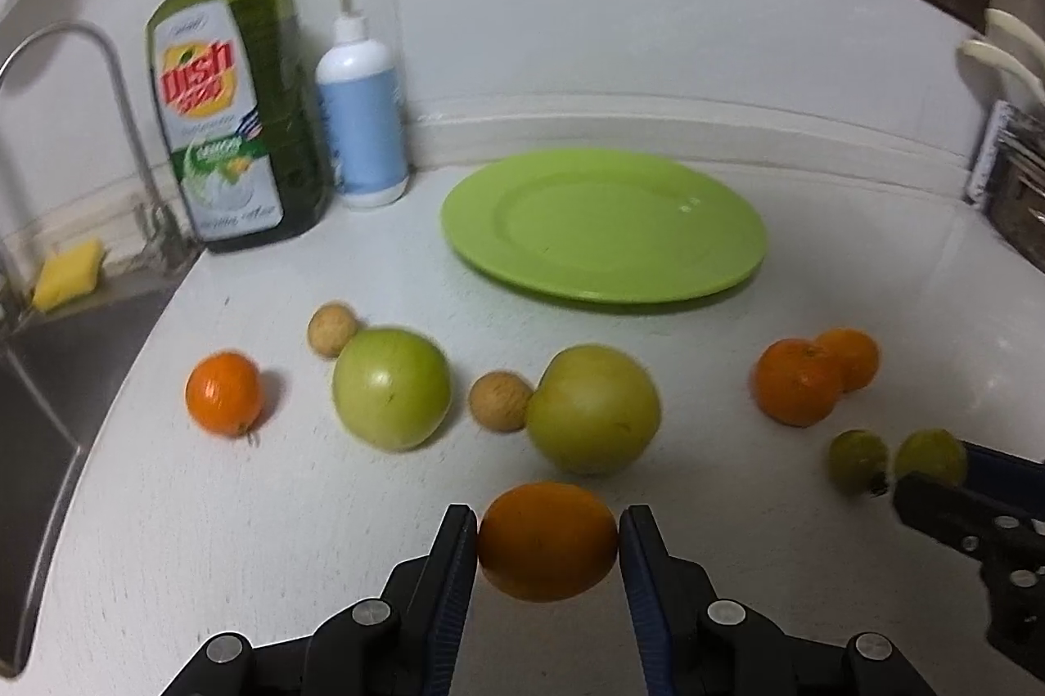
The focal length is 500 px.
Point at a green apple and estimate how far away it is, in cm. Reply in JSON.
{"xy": [391, 387], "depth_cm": 18.1}
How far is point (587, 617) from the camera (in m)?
0.161
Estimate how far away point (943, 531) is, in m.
0.116
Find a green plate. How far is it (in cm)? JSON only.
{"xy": [578, 225], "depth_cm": 33.6}
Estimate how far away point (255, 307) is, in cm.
28.3
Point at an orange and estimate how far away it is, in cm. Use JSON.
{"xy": [546, 542], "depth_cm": 10.8}
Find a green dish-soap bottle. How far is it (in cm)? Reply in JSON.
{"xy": [232, 96], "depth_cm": 24.5}
